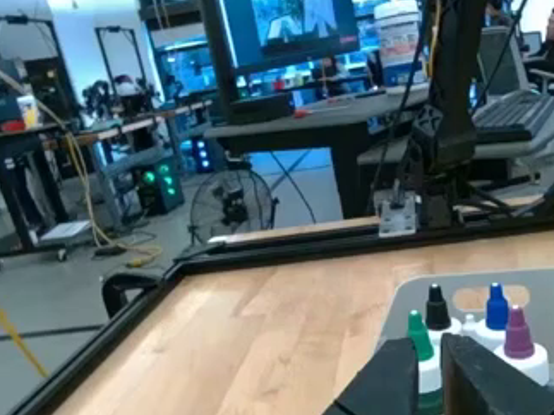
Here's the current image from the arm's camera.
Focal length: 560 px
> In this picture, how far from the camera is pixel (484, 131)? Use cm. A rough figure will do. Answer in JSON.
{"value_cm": 99}
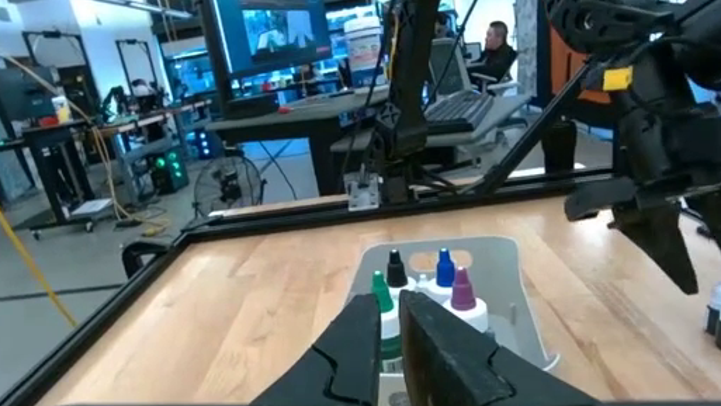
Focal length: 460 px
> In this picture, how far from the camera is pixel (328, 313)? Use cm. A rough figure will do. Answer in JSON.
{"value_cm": 50}
